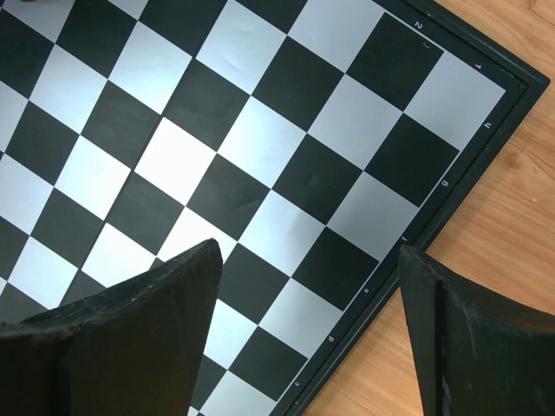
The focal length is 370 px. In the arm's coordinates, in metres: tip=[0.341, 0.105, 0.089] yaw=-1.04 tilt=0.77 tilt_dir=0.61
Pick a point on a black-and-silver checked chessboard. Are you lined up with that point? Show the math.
Black-and-silver checked chessboard: pixel (261, 125)
Where the gripper would land if it went straight down: (321, 228)
Error right in the picture ≈ -0.031 m
Error up in the picture ≈ 0.055 m
Picture right, in the arm's axes = (cos(yaw), sin(yaw)) = (cos(-1.04), sin(-1.04)) = (0.506, -0.862)
Picture up, in the arm's axes = (-sin(yaw), cos(yaw)) = (0.862, 0.506)
Move = error right · picture right + error up · picture up = -0.031 · (0.506, -0.862) + 0.055 · (0.862, 0.506) = (0.032, 0.055) m
Goal = tip + move = (0.341, 0.105) + (0.032, 0.055) = (0.373, 0.160) m
Length of the move = √(0.032² + 0.055²) = 0.064 m
Lined up (within 0.02 m)? 0.064 ≥ 0.02, so no
